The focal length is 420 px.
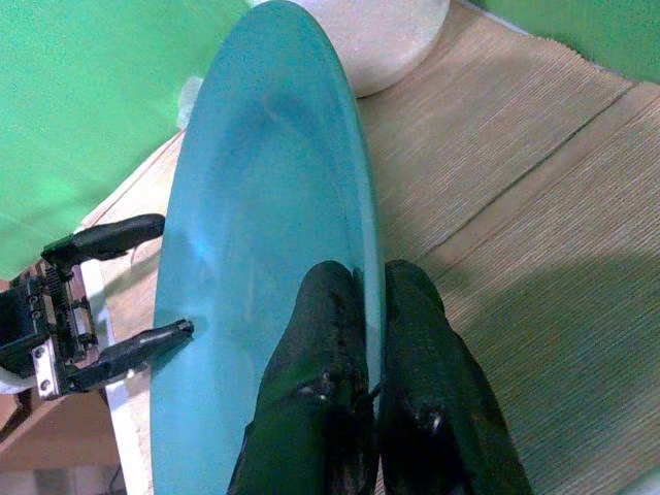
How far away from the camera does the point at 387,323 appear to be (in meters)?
0.071

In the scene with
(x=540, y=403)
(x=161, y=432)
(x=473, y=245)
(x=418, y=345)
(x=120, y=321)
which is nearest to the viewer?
(x=418, y=345)

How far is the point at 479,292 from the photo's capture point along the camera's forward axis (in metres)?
0.187

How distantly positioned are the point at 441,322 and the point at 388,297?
0.39 inches

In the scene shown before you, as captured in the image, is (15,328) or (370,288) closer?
(370,288)

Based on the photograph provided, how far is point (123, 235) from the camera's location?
0.254 m

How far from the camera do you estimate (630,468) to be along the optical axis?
14.2cm

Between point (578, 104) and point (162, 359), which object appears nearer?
point (578, 104)

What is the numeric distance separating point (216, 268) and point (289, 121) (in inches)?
4.50

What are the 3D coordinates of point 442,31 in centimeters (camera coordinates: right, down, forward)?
(6.9, -13.0, 25.6)

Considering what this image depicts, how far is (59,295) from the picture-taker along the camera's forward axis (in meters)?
0.253

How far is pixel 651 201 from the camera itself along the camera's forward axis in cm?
16.9

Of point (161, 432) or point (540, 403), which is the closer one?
point (540, 403)

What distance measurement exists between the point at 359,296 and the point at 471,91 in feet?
0.632

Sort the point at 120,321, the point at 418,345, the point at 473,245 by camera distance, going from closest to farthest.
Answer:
1. the point at 418,345
2. the point at 473,245
3. the point at 120,321

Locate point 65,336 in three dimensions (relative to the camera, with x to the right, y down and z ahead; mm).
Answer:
(-157, 56, 246)

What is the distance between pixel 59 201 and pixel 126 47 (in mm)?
156

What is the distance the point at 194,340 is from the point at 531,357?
0.181 metres

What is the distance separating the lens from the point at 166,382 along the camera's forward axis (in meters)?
0.249

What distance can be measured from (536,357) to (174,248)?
21.0cm

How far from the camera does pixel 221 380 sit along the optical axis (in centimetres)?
22.1

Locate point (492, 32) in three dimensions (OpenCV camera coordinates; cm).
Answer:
(9.2, -11.9, 23.5)

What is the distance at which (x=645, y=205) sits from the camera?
16.9 centimetres
